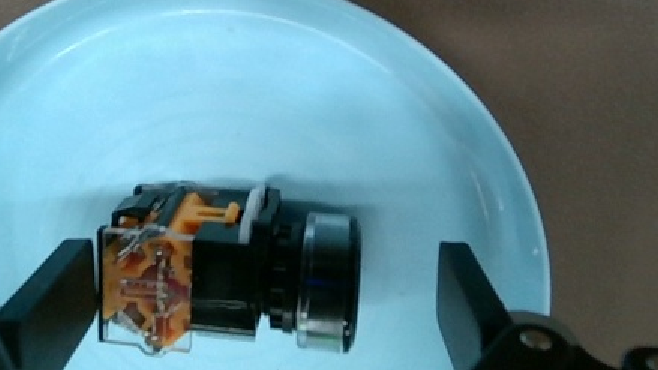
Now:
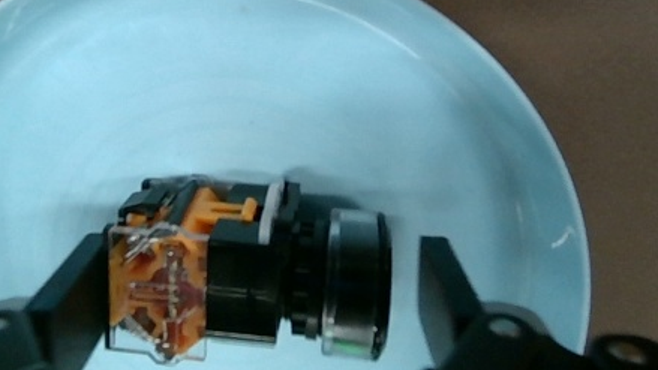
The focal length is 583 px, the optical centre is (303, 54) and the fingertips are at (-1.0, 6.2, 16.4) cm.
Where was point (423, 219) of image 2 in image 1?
[395, 222]
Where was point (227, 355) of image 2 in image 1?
[211, 347]
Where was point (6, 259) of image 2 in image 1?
[13, 260]
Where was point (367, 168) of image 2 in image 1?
[344, 175]
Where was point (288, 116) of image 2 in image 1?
[271, 127]
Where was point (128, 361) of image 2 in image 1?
[120, 353]
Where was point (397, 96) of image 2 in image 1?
[372, 109]
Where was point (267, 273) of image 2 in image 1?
[247, 271]
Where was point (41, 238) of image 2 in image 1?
[46, 240]
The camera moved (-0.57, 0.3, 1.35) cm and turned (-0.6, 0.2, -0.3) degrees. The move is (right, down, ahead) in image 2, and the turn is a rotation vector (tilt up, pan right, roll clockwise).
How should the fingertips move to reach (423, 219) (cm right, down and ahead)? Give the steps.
Same point in image 1: (395, 222)
Lens distortion: small
With the camera's turn undone = (395, 222) rotated by (0.6, -0.2, 0.3) degrees = (392, 216)
Parallax in x = 392 - 423 = -31 px
Pixels from centre = 392 - 303 = 89 px
Depth = (focal length * move right - pixels from centre * move ahead) / parallax = (583 * (-0.57) - 89 * 1.35) / (-31) = (-332.31 - 120.15) / (-31) = -452.46 / (-31) = 14.6 cm
Right of the camera = (x - centre x) * depth / focal length = (423 - 303) * 14.6 / 583 = 3.0 cm
Down from the camera = (y - centre y) * depth / focal length = (219 - 54) * 14.6 / 583 = 4.1 cm
From the fingertips = (right, down, depth) - fingertips = (3.0, 4.1, 14.6) - (-1.0, 6.2, 16.4) = (4.0, -2.1, -1.8) cm
Would the fingertips close on that exact spot? no
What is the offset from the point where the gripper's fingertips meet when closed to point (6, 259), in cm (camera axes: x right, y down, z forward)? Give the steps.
Same point in image 1: (13, 260)
Lens distortion: small
With the camera's turn undone = (13, 260) rotated by (0.6, -0.2, 0.3) degrees = (10, 252)
Parallax in y = 252 - 259 = -7 px, too small to triangulate
Estimated depth ≈ 15.9 cm
Right of the camera = (x - centre x) * depth / focal length = (6 - 303) * 15.9 / 583 = -8.1 cm
Down from the camera = (y - centre y) * depth / focal length = (259 - 54) * 15.9 / 583 = 5.6 cm
From the fingertips = (right, down, depth) - fingertips = (-8.1, 5.6, 15.9) - (-1.0, 6.2, 16.4) = (-7.1, -0.6, -0.5) cm
Would the fingertips close on that exact spot? no
